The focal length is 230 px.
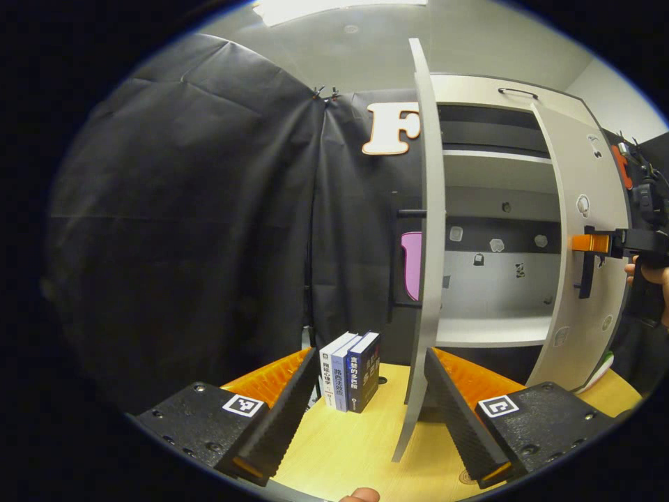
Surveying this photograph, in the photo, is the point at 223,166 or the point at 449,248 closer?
the point at 223,166

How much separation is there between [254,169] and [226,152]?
106 millimetres

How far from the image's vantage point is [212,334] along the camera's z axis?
0.44 m

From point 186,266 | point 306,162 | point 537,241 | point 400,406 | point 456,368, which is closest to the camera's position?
point 456,368

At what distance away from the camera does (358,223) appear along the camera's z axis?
0.76m

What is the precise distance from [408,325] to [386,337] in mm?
99

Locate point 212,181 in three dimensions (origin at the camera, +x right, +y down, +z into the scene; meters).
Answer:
(-0.280, -0.172, 0.423)

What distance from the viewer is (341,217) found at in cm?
77.5

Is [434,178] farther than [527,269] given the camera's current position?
No

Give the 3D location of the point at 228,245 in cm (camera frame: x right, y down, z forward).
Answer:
(-25.7, -1.7, 49.6)

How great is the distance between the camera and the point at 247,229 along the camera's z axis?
0.54 meters

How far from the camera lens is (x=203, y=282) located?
43.7cm

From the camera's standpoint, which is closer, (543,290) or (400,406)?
(543,290)

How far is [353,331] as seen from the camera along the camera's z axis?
2.649 feet

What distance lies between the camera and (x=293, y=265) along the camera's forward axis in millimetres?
707

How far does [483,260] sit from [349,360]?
495mm

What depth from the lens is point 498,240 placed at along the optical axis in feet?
1.72

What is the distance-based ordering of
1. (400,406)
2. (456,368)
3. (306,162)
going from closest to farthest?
(456,368) → (400,406) → (306,162)

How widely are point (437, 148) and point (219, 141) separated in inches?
18.61

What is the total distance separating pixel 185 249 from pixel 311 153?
1.826ft

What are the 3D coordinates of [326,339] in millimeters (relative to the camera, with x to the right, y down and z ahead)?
(-44, 400, 834)

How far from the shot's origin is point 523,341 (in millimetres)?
280

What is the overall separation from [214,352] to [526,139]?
1.09 m
